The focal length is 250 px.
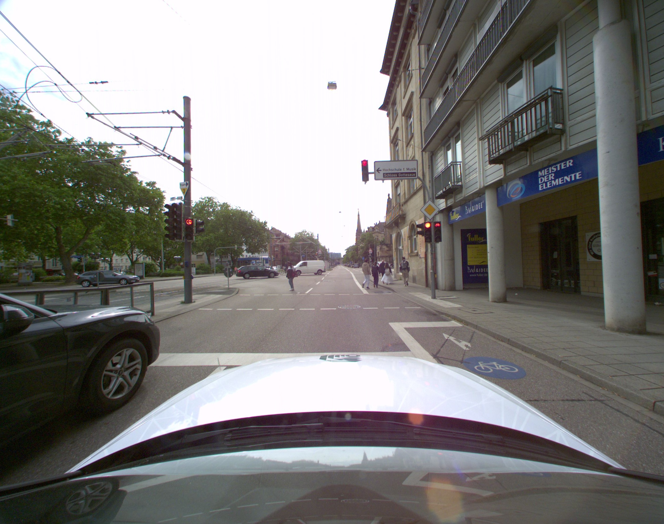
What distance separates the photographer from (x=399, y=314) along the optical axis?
712 centimetres

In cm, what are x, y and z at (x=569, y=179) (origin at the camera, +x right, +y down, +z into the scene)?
(559, -192, 597)

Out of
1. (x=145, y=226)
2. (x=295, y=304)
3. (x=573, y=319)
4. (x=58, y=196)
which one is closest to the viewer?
(x=573, y=319)

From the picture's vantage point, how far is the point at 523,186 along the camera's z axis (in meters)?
7.15

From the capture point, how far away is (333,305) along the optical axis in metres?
8.73

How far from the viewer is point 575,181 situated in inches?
232

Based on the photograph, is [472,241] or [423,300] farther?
[472,241]

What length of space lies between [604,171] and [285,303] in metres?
8.98

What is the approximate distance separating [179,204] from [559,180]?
11727 mm

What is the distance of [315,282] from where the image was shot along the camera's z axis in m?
20.4

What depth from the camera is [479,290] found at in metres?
11.4

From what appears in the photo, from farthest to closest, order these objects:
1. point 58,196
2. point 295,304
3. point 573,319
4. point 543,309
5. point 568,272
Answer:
1. point 58,196
2. point 568,272
3. point 295,304
4. point 543,309
5. point 573,319

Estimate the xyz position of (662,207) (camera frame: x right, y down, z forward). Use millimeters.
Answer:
(11064, -1764, 8425)

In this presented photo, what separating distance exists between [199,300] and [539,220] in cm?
1510

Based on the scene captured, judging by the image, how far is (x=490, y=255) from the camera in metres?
8.48

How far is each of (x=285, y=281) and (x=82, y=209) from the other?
78.6ft

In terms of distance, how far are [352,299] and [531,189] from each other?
6871 millimetres

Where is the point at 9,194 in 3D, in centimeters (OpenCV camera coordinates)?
(-2900, -577, 2201)

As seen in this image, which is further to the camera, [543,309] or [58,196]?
[58,196]

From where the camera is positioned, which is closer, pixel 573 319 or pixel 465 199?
pixel 573 319

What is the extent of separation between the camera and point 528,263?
1174 centimetres

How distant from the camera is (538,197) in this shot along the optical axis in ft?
36.2

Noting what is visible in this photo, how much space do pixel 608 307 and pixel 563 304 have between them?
3.00 metres
